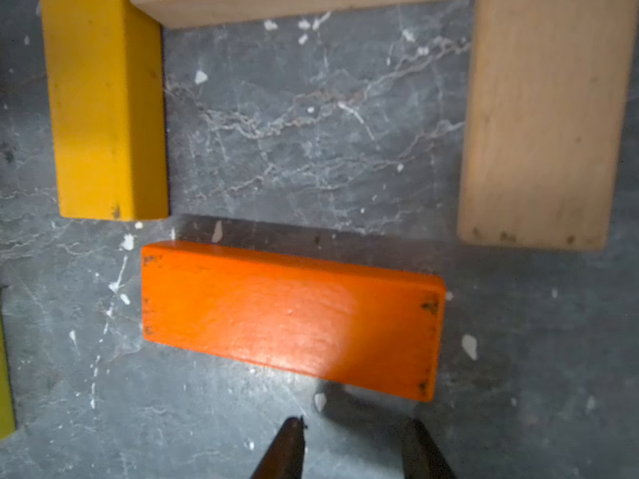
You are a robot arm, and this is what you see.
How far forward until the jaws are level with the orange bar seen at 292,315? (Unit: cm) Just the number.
0.7
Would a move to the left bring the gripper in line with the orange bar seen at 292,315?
Yes
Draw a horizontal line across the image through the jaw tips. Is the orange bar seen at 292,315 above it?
Yes
